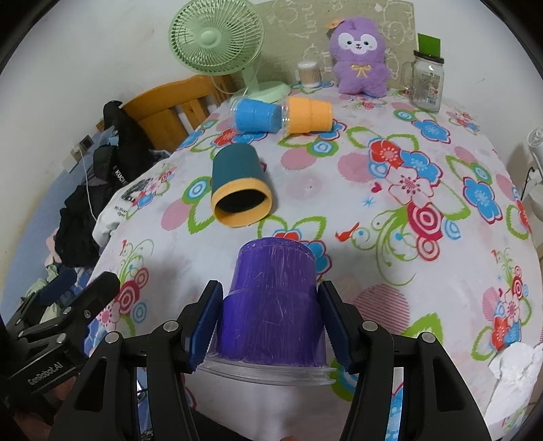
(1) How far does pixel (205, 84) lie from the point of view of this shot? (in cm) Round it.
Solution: 54 cm
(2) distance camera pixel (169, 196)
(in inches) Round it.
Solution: 13 in
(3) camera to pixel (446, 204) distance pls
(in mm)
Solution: 188 mm
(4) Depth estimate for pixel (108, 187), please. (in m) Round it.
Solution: 0.69 m
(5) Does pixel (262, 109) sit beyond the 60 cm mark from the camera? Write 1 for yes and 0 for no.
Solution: 0
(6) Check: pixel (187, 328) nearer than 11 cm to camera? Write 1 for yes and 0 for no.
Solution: 1
